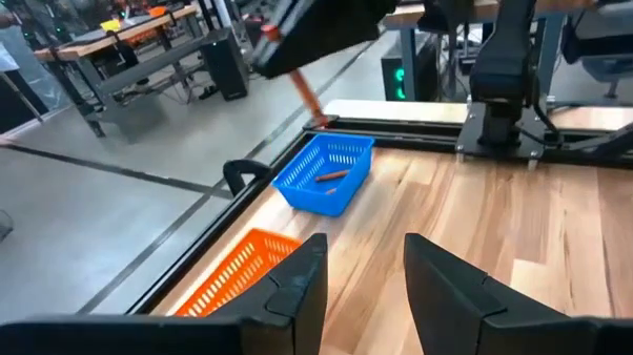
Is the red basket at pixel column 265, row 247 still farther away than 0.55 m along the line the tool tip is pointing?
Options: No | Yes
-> No
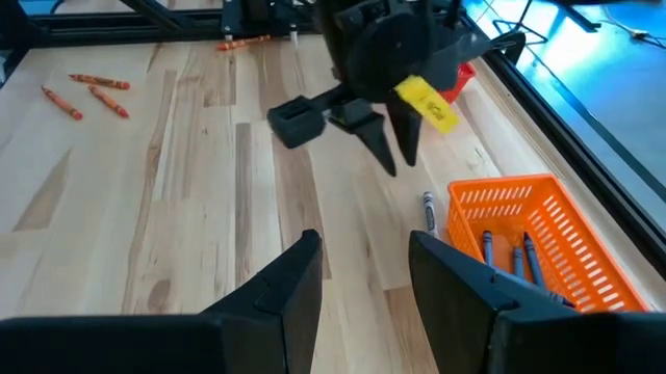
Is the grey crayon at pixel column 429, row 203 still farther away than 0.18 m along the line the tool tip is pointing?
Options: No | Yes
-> Yes
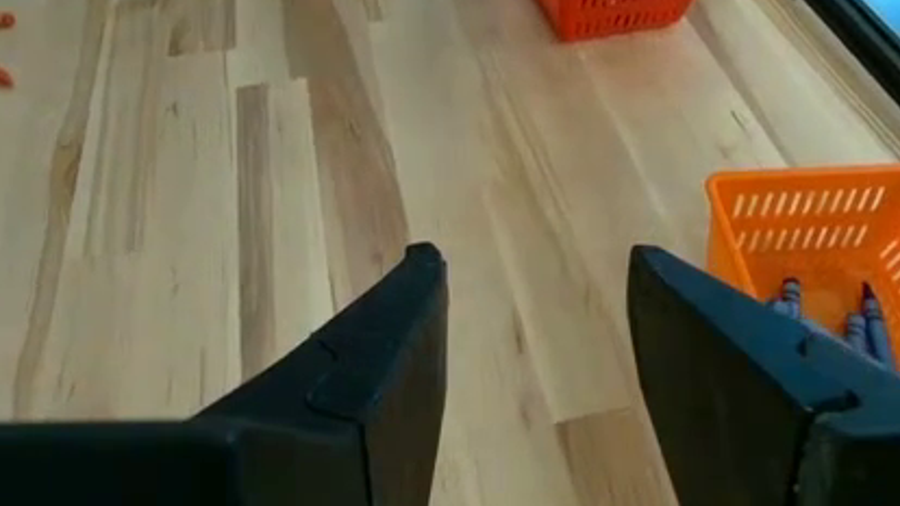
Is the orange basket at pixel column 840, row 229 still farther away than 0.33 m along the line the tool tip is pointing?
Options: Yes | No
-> No
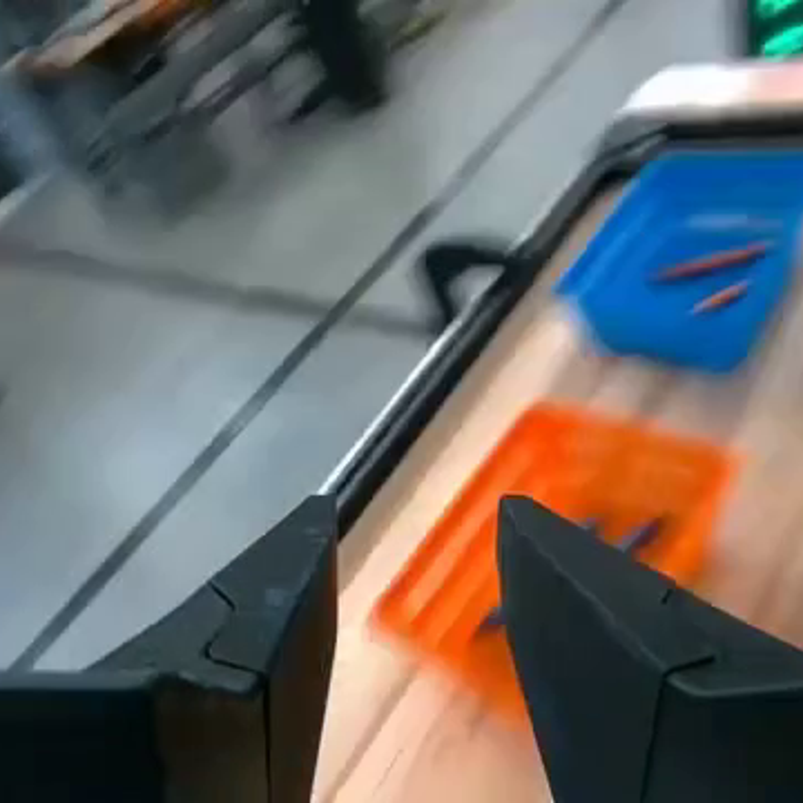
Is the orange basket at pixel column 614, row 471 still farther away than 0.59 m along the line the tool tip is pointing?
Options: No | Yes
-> No
